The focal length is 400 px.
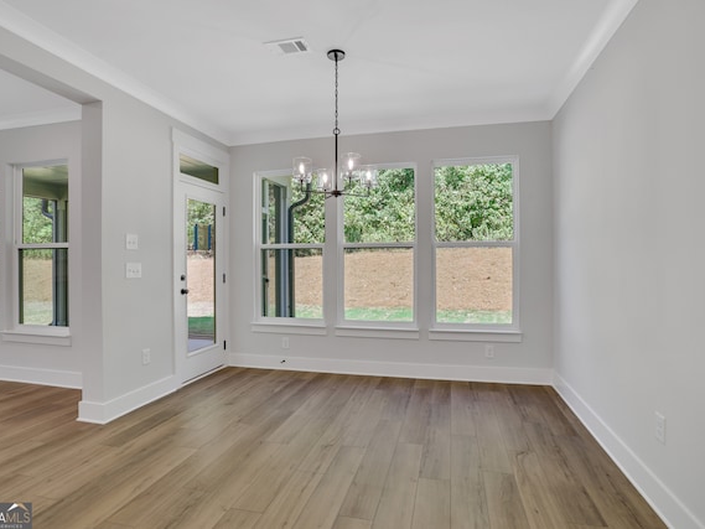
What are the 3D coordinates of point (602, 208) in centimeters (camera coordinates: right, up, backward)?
(168, 37, -271)

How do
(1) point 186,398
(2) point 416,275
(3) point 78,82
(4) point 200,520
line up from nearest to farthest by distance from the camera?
(4) point 200,520, (3) point 78,82, (1) point 186,398, (2) point 416,275

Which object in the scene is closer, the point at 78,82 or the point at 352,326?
the point at 78,82

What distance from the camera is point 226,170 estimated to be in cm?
473

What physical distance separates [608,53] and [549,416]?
8.61ft

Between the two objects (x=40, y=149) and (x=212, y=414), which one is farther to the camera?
(x=40, y=149)

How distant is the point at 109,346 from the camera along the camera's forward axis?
10.3 feet

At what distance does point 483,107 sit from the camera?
3.93 meters

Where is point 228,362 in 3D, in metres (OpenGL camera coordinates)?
(-1.48, -1.16, -4.77)

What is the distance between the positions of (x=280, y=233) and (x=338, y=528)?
344 cm

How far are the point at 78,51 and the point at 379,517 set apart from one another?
352cm

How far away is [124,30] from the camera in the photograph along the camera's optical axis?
261 centimetres

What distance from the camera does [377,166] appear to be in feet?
14.6

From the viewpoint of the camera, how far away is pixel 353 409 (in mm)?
3369

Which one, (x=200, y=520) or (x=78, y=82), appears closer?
(x=200, y=520)

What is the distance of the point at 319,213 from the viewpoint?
4634mm

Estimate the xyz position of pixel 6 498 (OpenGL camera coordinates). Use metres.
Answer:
(-1.79, -1.21, -2.07)

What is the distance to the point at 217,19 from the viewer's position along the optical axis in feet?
8.19

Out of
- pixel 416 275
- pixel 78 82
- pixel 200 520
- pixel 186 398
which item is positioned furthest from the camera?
pixel 416 275

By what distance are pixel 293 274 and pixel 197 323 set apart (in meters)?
1.18

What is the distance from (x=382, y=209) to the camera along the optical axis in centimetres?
446

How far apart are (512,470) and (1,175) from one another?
540 centimetres

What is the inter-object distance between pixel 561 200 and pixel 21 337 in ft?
17.9
